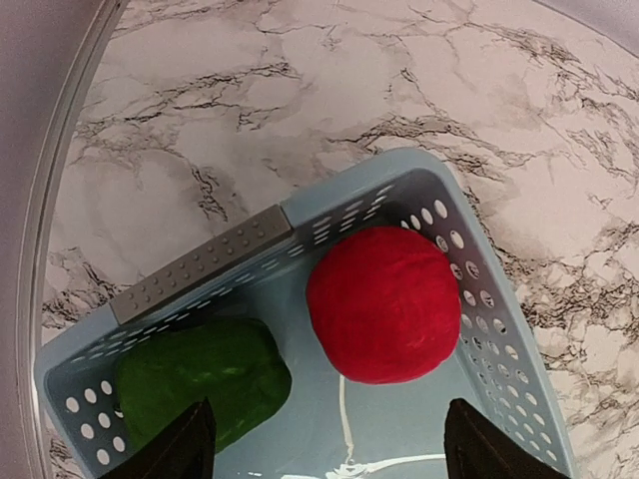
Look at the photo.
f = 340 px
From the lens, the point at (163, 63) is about 21.1 cm away.
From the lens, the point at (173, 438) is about 6.9 cm away.
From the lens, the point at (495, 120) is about 22.0 cm away.
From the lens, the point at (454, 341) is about 13.9 cm away.
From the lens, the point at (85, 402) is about 12.9 cm away.
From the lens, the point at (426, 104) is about 21.8 cm away.
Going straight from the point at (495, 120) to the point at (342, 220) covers 16.1 cm.
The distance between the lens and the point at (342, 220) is 15.4 cm.
